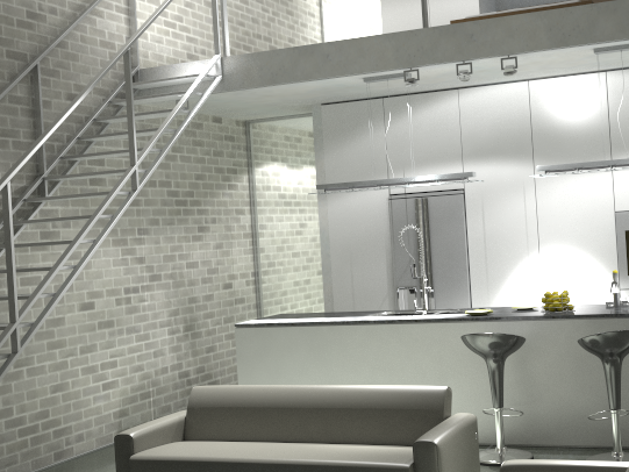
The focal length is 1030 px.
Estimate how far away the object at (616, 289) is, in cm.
798.9
